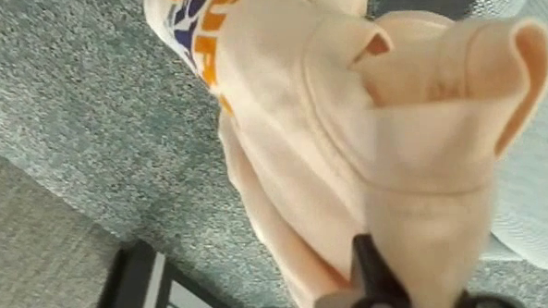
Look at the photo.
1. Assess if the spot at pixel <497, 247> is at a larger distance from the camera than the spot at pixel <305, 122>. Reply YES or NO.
YES
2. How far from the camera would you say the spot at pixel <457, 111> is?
15.5 cm
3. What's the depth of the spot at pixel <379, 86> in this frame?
16.7 cm
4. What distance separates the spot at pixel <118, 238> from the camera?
128.5 cm
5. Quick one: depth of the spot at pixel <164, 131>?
122.4 cm
